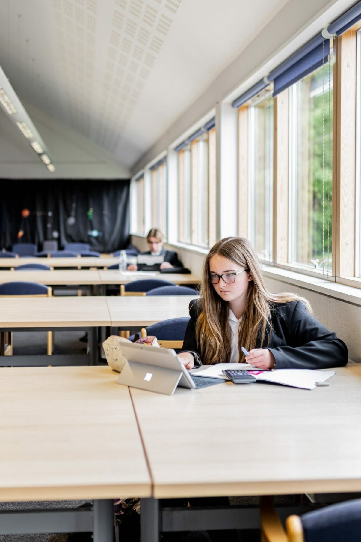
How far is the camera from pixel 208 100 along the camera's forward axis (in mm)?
5088

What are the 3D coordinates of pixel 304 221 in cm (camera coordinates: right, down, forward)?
(76, -30, 369)

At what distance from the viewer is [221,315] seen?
2318 mm

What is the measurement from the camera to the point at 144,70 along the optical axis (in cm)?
544

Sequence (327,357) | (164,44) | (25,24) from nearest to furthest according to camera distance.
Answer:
(327,357), (164,44), (25,24)

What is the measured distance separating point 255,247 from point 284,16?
1841mm

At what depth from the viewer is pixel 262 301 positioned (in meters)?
2.25

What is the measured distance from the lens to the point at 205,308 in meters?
2.29

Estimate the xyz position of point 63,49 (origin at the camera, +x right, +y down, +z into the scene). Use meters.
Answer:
(-1.30, -2.48, 6.50)

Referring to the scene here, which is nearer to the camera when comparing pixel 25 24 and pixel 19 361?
pixel 19 361

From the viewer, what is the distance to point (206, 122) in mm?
5499

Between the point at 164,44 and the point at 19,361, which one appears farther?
the point at 164,44

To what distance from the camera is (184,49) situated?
446 cm

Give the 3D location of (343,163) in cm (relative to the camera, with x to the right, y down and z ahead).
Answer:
(76, -50, 279)

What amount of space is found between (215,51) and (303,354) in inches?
111

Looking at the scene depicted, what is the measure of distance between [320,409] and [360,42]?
6.04ft

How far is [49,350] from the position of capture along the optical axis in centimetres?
538

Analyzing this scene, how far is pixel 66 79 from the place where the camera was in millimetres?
7964

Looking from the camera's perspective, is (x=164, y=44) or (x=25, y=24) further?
(x=25, y=24)

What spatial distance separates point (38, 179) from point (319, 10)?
1108 cm

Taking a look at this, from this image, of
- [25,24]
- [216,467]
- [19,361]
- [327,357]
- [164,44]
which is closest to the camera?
[216,467]

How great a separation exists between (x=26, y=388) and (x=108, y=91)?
575cm

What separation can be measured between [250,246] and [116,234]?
1123 centimetres
